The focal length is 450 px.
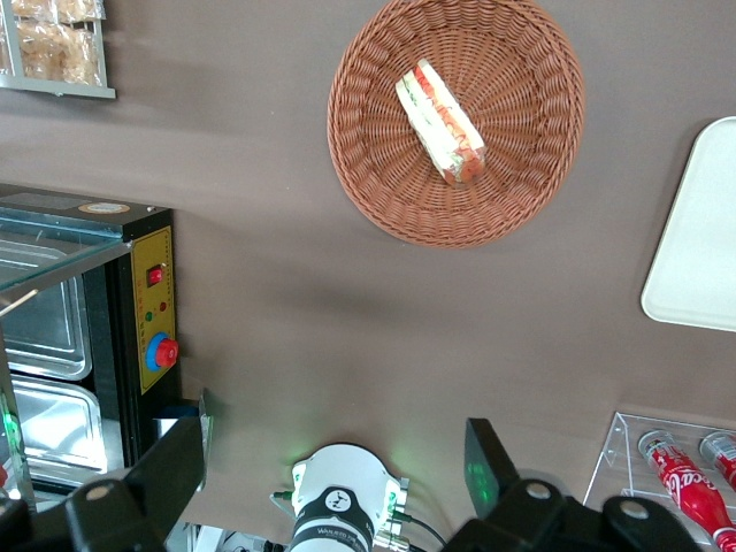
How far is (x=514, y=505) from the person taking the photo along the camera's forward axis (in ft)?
0.328

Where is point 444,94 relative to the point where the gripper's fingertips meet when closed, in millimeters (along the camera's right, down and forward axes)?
(92, -256, 321)

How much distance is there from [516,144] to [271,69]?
326mm

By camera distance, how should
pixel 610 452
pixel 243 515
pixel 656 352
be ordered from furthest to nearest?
pixel 243 515 → pixel 610 452 → pixel 656 352

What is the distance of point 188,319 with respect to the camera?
71.1 cm

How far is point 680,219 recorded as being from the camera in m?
0.566

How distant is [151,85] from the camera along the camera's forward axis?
0.597 m

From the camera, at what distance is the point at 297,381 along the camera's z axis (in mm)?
726

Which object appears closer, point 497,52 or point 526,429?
point 497,52

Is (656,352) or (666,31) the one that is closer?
(666,31)

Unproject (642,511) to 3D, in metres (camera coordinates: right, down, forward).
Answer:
(0.057, 0.049, 0.094)

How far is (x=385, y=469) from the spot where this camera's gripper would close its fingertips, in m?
0.642

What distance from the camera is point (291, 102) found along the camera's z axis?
582 mm

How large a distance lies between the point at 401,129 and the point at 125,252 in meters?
0.377

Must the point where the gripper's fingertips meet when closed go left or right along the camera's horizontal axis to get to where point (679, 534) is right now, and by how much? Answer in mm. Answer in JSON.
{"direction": "right", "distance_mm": 74}

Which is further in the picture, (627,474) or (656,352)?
(627,474)

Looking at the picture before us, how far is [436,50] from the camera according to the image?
0.530 m

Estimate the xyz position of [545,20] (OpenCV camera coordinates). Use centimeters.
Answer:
(18.5, -27.8, 47.0)

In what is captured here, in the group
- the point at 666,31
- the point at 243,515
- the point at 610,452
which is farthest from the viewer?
the point at 243,515

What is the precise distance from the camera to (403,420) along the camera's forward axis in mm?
726

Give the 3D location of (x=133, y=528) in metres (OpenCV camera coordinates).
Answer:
(-0.046, 0.048, 0.087)

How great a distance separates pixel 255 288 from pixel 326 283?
0.110m

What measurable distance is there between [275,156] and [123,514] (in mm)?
562

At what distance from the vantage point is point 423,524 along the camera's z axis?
0.762 m

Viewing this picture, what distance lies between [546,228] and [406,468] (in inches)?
18.02

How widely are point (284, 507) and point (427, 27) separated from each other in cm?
79.0

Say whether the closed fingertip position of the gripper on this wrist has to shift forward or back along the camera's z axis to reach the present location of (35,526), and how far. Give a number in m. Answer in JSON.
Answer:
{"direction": "back", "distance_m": 0.063}
